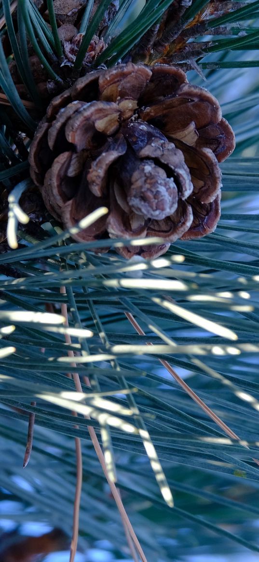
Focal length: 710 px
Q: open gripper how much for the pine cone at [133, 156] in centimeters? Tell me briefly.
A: roughly 5.3 cm
